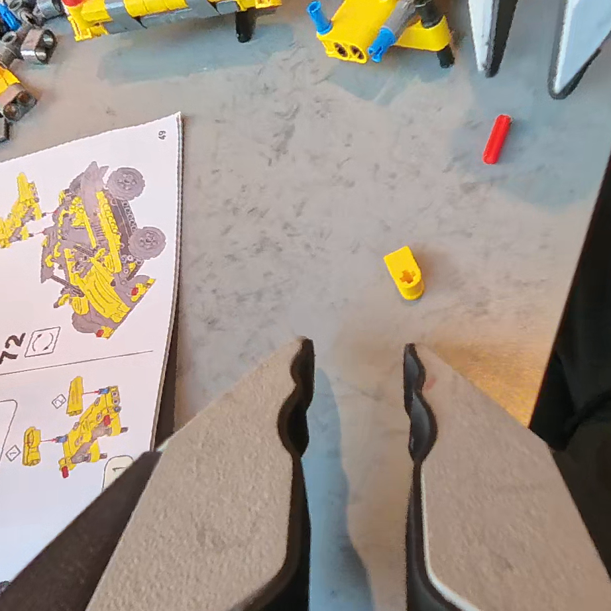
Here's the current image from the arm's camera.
From the viewpoint of this photo, the yellow connector at pixel (405,273) is 16.1 centimetres away.
Of the point at (174,205) and the point at (426,238), nearest the camera position is the point at (426,238).
Measured from the camera, the point at (566,276) is 15.1 centimetres away.
From the camera's viewpoint, the closer of the point at (409,189) and the point at (124,561) is the point at (124,561).
The direct distance between the point at (174,205) and the yellow connector at pixel (405,273) works out to 9.5 centimetres.
The depth at the point at (173,314) is 18.8 centimetres.
Looking through the camera, the point at (110,26) is about 23.5 centimetres away.
